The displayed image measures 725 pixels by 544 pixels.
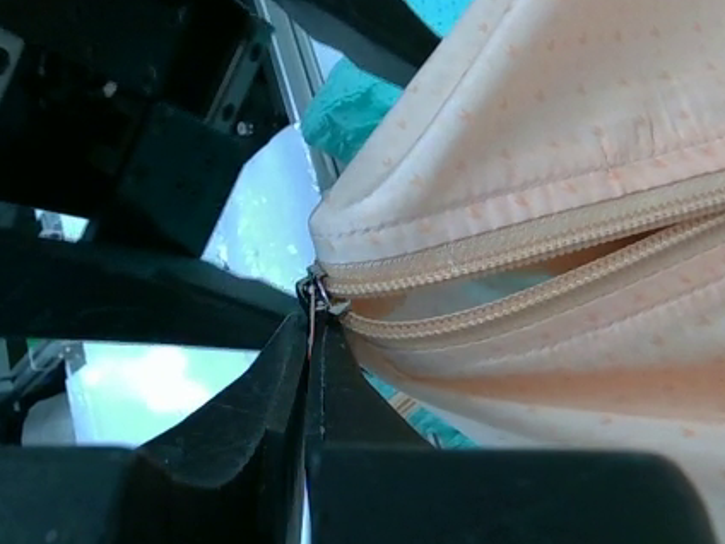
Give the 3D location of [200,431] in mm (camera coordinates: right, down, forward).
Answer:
(-20, 20, 82)

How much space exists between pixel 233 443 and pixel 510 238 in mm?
70

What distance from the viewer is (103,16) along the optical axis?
138 millimetres

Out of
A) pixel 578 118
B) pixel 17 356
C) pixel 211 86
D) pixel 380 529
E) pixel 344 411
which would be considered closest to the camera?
pixel 380 529

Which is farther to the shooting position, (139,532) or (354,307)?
(354,307)

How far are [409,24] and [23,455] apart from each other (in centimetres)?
14.1

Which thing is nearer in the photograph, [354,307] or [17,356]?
[354,307]

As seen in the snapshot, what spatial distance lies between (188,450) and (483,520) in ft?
0.166

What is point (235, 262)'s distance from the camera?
552mm

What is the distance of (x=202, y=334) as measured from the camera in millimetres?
159

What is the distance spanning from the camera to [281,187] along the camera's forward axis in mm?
498

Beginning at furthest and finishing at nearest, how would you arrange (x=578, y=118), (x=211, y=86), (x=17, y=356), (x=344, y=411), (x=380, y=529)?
(x=17, y=356) > (x=211, y=86) > (x=578, y=118) > (x=344, y=411) > (x=380, y=529)

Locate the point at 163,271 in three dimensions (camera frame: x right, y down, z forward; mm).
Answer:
(-46, 0, 154)

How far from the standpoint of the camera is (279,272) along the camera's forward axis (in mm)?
506

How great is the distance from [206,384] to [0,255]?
1.616ft

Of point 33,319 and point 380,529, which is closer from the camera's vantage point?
point 380,529

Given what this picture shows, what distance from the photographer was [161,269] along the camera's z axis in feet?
0.508

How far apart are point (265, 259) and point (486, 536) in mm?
494

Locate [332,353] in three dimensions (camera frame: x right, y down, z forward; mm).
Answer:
(-5, 14, 116)

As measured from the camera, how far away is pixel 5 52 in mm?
129

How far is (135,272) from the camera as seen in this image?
0.490ft

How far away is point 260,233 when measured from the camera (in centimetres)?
52.3

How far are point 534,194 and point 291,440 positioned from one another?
7.2 cm
